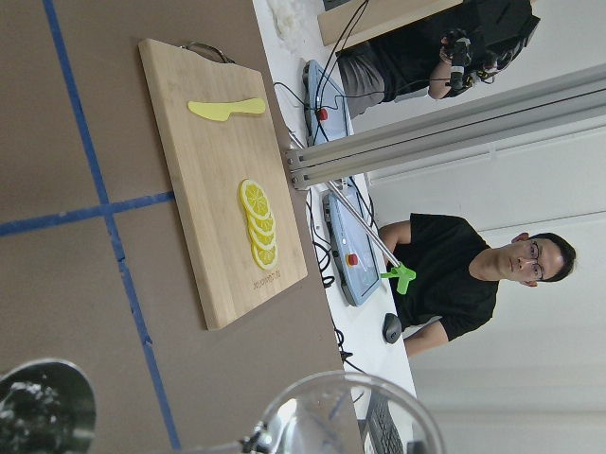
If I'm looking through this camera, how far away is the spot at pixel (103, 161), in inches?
About 16.3 inches from the camera.

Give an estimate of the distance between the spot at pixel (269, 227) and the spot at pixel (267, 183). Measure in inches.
Straight line: 3.0 inches.

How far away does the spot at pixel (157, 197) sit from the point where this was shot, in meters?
Approximately 0.467 meters.

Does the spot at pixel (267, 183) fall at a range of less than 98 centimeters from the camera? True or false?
true

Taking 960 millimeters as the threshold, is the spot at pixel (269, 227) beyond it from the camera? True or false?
false

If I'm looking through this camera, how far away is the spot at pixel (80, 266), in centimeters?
Looks like 37.4 centimeters.

